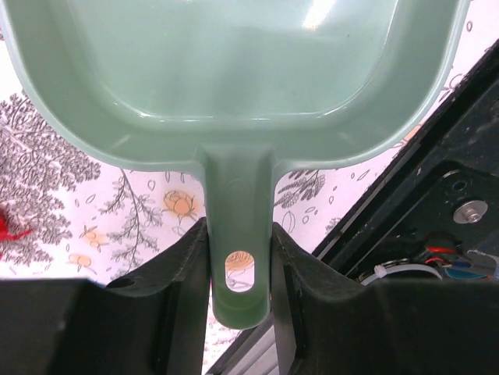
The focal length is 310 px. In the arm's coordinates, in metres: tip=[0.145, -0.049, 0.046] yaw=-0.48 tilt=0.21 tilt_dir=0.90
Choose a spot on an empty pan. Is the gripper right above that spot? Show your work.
Empty pan: at (234, 78)
Going straight down, the gripper lands at: (239, 185)
Error right in the picture: about -0.001 m
Error up in the picture: about 0.063 m
Picture right, in the arm's axes = (cos(yaw), sin(yaw)) = (cos(-0.48), sin(-0.48)) = (0.887, -0.462)
Picture up, in the arm's axes = (-sin(yaw), cos(yaw)) = (0.462, 0.887)
Move = error right * picture right + error up * picture up = -0.001 * (0.887, -0.462) + 0.063 * (0.462, 0.887) = (0.028, 0.056) m
Target = tip + move = (0.145, -0.049) + (0.028, 0.056) = (0.173, 0.007) m
Distance to move = sqrt(0.028^2 + 0.056^2) = 0.063 m
Lined up (within 0.02 m)? 0.063 >= 0.02, so no
